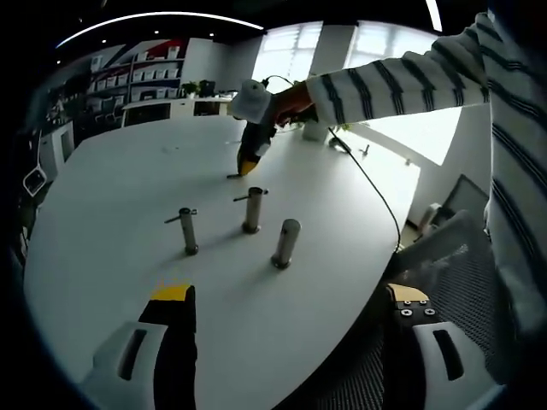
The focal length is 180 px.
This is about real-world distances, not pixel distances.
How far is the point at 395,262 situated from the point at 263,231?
238mm

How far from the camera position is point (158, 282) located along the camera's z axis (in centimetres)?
15.4

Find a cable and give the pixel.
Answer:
[371,182]

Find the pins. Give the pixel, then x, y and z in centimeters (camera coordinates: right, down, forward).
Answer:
(286, 243), at (0.1, 3.9, 19.7)

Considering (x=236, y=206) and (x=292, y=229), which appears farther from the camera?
(x=236, y=206)

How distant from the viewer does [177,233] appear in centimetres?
21.8

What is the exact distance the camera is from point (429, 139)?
5.186ft

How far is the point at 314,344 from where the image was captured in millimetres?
144

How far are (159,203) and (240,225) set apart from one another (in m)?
0.151

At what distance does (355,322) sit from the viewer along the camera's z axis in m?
0.183

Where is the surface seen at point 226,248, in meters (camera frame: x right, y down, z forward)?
(-0.077, 0.052, 0.222)

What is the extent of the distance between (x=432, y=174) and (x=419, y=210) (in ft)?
1.660

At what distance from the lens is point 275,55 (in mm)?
2782

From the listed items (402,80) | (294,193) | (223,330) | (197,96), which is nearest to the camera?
(223,330)

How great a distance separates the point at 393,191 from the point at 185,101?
9.553 ft

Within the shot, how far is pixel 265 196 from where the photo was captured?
34.4 centimetres

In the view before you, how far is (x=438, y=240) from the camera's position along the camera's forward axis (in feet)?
0.681

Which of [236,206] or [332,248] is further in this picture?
[236,206]

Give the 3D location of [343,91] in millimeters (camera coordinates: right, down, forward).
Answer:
(92, -189, 238)
